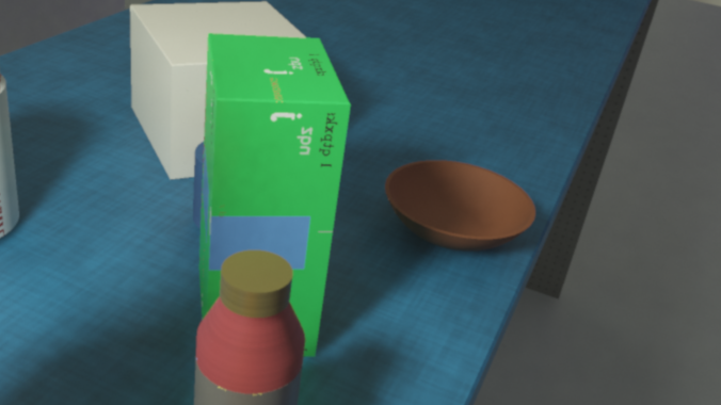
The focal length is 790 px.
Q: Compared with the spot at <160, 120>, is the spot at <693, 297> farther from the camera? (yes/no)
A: yes
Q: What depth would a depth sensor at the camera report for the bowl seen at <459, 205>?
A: 62 cm
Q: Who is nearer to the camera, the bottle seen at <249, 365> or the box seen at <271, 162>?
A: the bottle
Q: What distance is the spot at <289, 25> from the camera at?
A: 66 cm
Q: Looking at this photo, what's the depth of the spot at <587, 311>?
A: 181 cm
